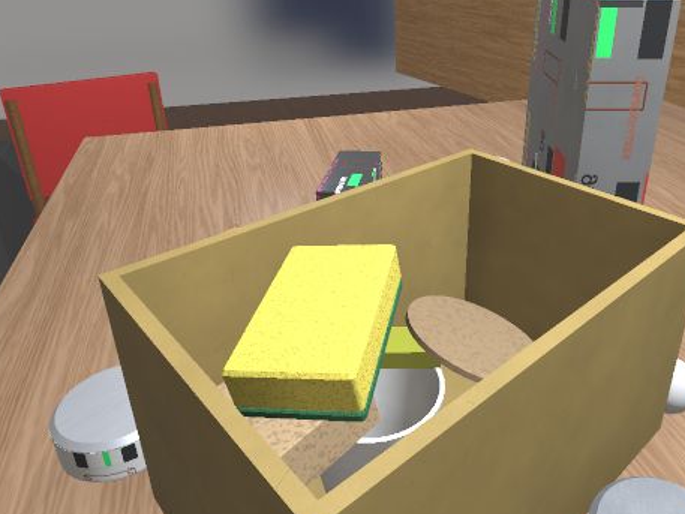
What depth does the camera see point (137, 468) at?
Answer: 42.6 cm.
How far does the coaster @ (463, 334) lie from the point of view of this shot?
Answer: 37.2 cm.
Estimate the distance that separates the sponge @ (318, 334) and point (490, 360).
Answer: 11.9 cm.
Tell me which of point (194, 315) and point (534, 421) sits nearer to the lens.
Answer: Point (534, 421).
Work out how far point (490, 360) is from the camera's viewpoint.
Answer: 35.3 cm.
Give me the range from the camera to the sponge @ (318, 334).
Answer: 29.7 cm.
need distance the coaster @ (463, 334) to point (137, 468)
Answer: 23.8 cm.
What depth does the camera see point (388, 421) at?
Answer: 41.8 cm.
